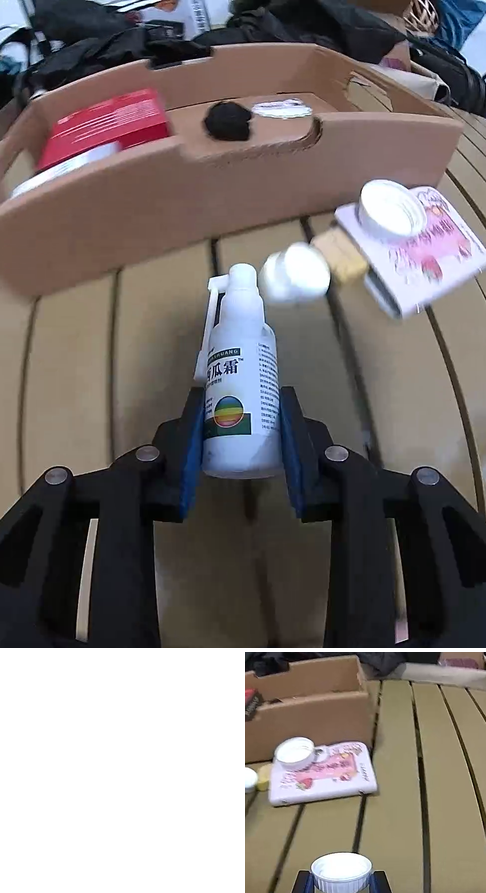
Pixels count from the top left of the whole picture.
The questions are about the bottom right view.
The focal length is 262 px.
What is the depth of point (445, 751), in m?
0.295
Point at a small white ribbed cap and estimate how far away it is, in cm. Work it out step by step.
Position in the image: (342, 873)
Edge pixels: (312, 874), (372, 874)
Size in the image = 372 − 312 = 60 px
Physical size ≈ 2.7 cm
Depth = focal length × physical size ÷ size in the image = 262 × 2.7 ÷ 60 = 11.8 cm
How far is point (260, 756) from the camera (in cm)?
30.0
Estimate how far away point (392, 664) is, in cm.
47.3
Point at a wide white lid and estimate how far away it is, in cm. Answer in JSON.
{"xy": [295, 750], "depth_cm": 25.9}
